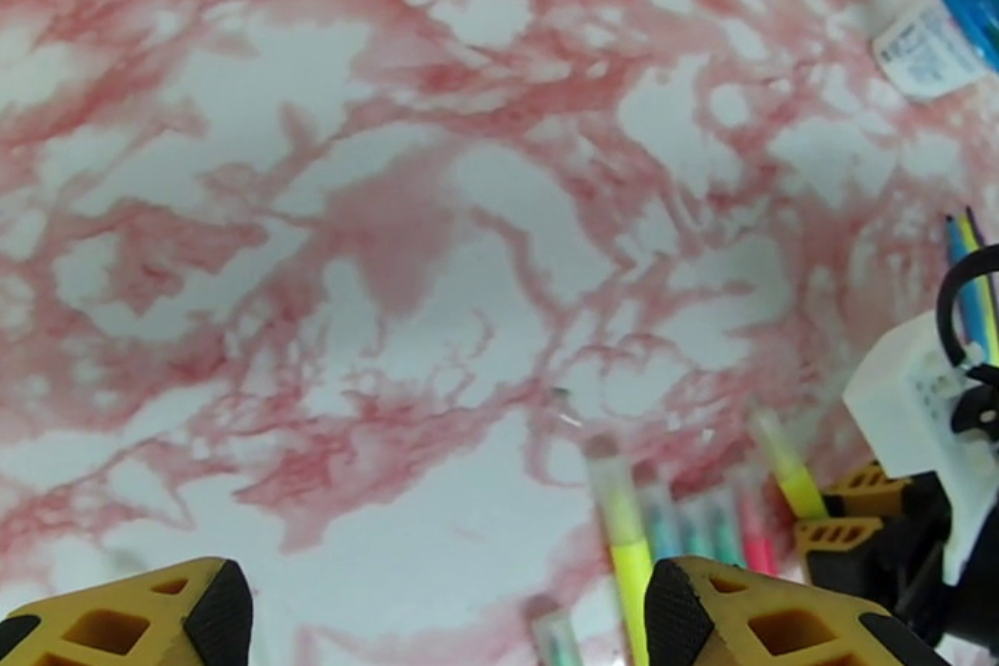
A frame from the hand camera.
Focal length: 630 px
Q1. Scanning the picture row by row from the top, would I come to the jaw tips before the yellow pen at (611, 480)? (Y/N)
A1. N

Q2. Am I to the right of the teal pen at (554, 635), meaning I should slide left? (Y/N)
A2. N

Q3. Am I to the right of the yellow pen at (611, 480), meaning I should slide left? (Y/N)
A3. N

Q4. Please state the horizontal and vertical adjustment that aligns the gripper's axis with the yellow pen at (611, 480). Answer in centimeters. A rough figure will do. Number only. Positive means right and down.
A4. 6, 9

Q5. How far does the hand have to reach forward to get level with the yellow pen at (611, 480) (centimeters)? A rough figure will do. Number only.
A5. 11

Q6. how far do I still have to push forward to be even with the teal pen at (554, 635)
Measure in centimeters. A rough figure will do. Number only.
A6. 7

